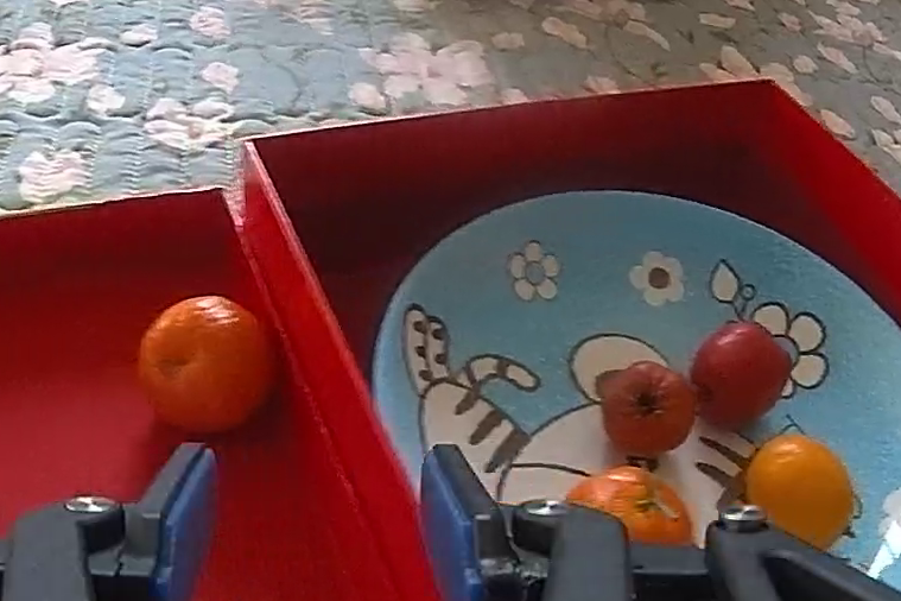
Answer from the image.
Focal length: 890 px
Query: The red tray seen at (349, 207) stays where it is. Does the orange fruit seen at (203, 362) need to move up or down in the image to get there?
Result: Up.
Query: Based on the photo, is the orange fruit seen at (203, 362) too wide to grip with fingers that open to 5 cm?
Result: Nope.
Query: The red tray seen at (349, 207) stays put; if you carried the orange fruit seen at (203, 362) there, would you move it right or left across the image?
Result: Right.
Query: In image coordinates, is the orange fruit seen at (203, 362) located right or left of the blue tiger plate seen at (553, 292)?
Result: Left.
